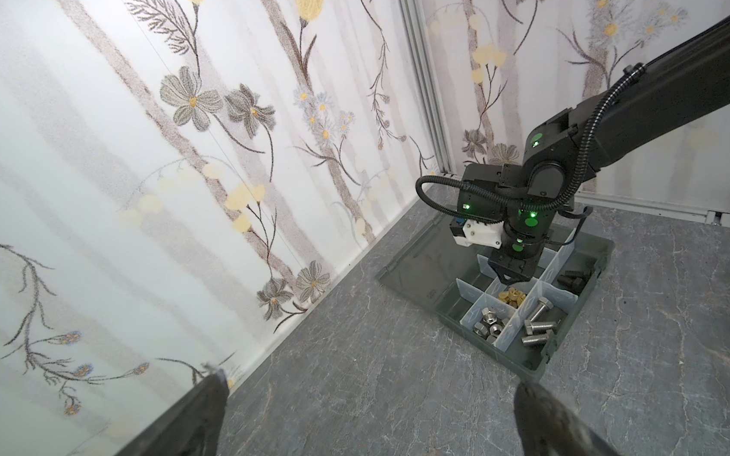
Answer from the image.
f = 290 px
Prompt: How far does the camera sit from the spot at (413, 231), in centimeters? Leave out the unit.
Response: 79.7

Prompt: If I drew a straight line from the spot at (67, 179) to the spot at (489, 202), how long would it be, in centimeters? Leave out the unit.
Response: 61.7

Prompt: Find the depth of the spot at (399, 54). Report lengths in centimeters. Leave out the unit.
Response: 79.0

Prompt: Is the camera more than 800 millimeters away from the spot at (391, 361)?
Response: no

